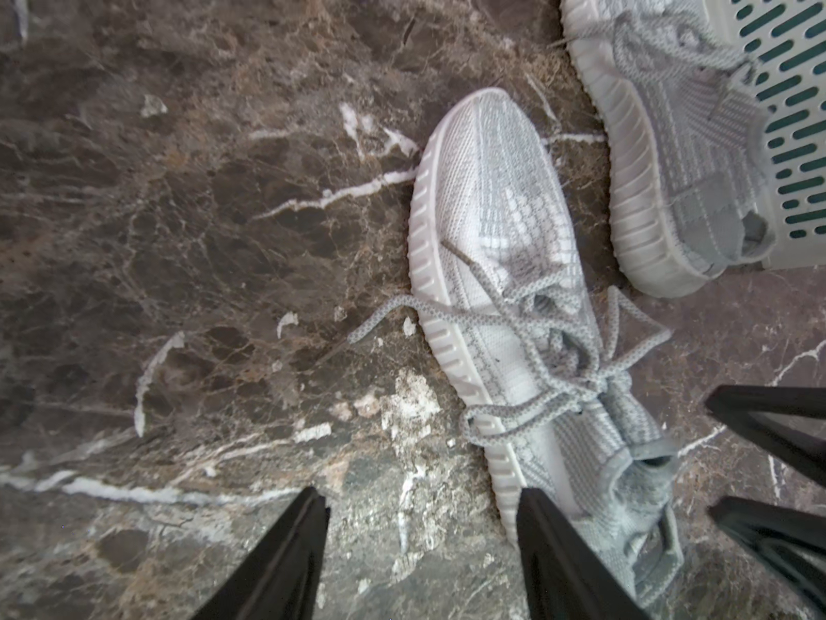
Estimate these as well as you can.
Projected onto the approach axis, the distance from the fingertips to the ribbed sole at <648, 250> comes to 146 millimeters.
The hand-frame displacement from the fingertips to the shoe at <666, 82> is 138 millimeters right, 106 millimeters up and 165 millimeters forward.
Aiming the tool tip at the ribbed sole at <648, 250> without moving forward requires 142 millimeters right and 21 millimeters up.
